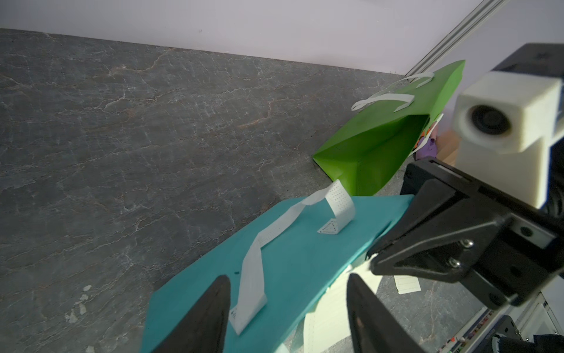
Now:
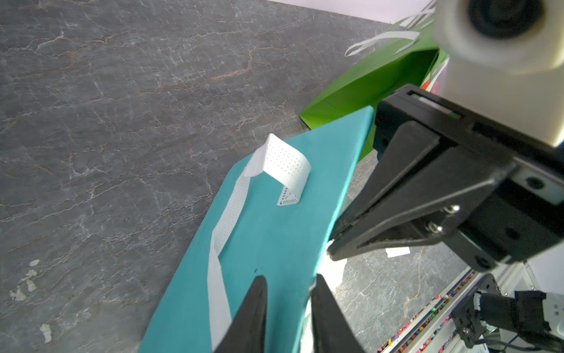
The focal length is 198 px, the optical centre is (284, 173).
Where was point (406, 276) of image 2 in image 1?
[418, 314]
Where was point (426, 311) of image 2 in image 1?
out of view
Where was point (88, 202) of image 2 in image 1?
[133, 234]
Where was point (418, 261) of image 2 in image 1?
[430, 298]
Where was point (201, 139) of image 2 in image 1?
[227, 179]
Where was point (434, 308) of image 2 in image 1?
[450, 351]
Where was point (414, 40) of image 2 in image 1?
[409, 102]
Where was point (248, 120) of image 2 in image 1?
[268, 162]
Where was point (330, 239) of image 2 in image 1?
moved
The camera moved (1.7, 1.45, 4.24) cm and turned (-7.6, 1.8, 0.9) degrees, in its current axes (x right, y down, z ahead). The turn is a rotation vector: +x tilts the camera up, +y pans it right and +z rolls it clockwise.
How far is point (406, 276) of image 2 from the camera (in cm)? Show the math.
In image 1: (418, 314)
Lens distortion: small, but non-square pixels can throw off triangulation
Depth ≈ 41.1 cm
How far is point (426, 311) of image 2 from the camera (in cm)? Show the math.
In image 1: out of view, so can't triangulate
Depth ≈ 41.2 cm
